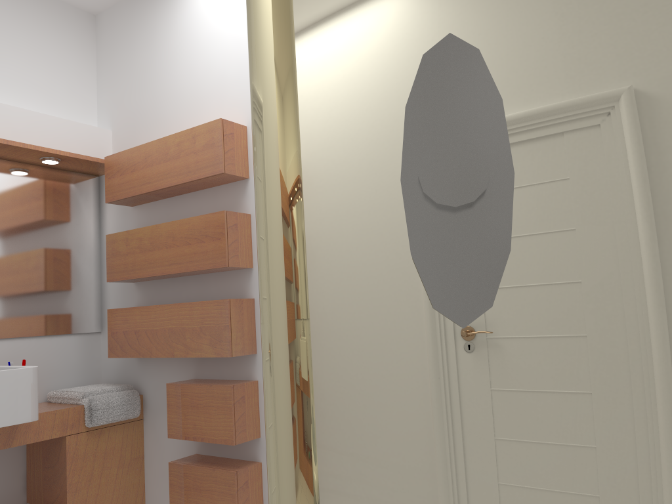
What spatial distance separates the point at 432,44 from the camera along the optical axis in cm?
23

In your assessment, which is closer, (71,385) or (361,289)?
(361,289)

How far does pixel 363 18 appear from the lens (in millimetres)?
231

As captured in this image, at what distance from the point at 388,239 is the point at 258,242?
1.9 inches

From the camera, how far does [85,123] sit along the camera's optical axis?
3.31m

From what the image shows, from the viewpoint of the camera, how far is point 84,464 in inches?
107

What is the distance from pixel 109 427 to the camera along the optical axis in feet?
9.31

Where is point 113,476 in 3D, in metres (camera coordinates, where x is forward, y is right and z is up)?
(2.83, -1.08, -1.09)

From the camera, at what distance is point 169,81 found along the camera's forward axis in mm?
3017

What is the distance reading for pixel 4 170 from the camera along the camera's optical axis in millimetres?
2903

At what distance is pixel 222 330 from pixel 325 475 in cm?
232

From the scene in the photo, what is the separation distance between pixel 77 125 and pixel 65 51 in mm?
481

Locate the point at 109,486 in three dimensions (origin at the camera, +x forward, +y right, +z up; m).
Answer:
(2.81, -1.09, -1.13)

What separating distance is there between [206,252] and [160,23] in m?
1.37

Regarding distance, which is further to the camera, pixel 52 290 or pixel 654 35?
pixel 52 290

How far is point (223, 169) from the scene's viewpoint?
2528 mm

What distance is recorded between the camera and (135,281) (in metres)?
3.00

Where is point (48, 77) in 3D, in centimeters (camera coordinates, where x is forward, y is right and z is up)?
(316, -156, 95)

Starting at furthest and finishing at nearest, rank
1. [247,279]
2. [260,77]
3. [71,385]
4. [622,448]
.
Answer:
1. [71,385]
2. [247,279]
3. [260,77]
4. [622,448]

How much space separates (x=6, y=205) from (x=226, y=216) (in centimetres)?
123

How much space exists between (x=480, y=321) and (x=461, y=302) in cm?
1

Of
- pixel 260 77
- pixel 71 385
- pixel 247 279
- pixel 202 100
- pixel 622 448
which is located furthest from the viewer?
pixel 71 385

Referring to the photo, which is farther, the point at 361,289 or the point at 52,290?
the point at 52,290
